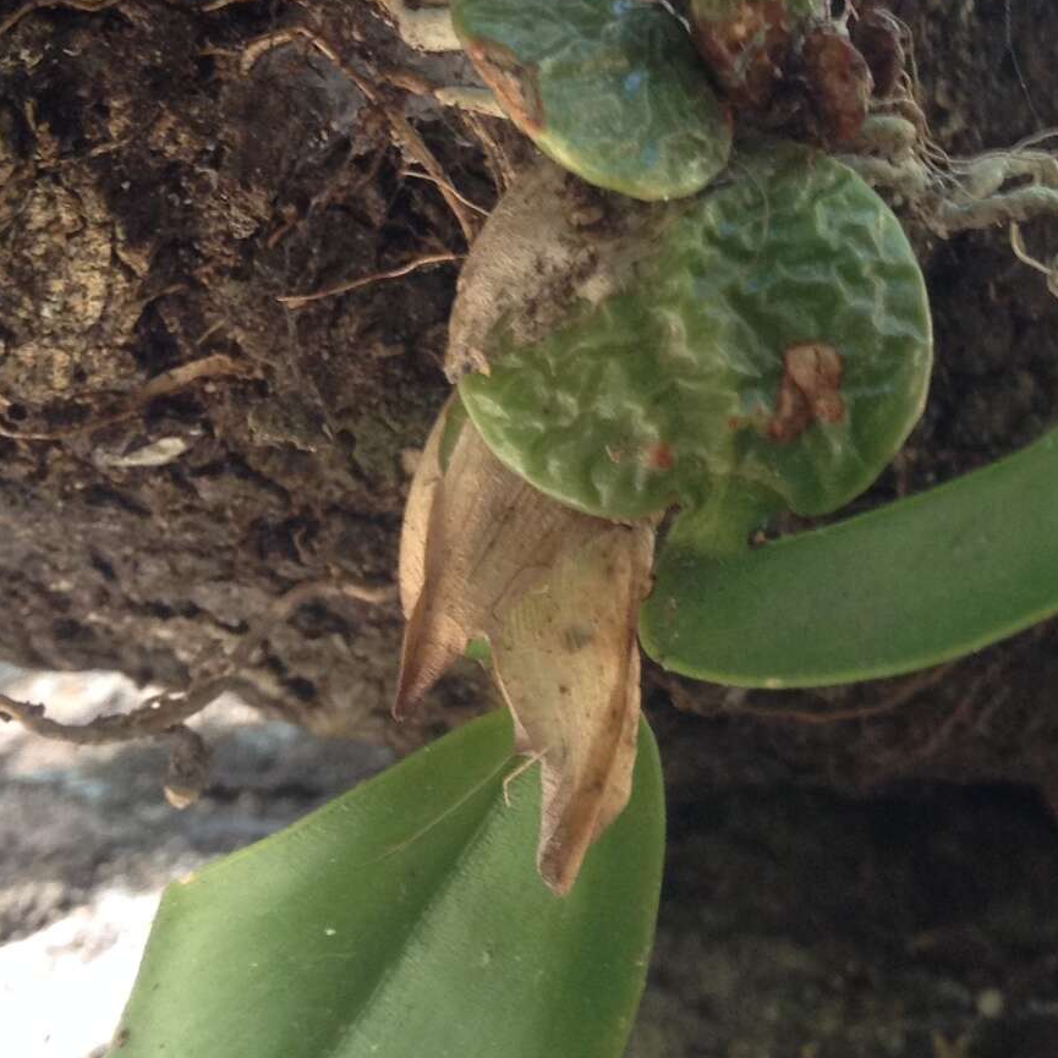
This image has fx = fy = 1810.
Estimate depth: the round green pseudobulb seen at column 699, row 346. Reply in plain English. It's roughly 14.5 centimeters from the lens.
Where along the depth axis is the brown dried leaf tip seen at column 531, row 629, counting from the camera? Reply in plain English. It's about 15.0 centimeters away.
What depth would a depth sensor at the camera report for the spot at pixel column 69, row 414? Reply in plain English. It's about 17.4 centimeters away.
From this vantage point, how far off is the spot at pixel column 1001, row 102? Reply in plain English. I'd estimate 19.6 centimeters.
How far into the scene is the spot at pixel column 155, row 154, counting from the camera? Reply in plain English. I'd say 16.0 centimeters.
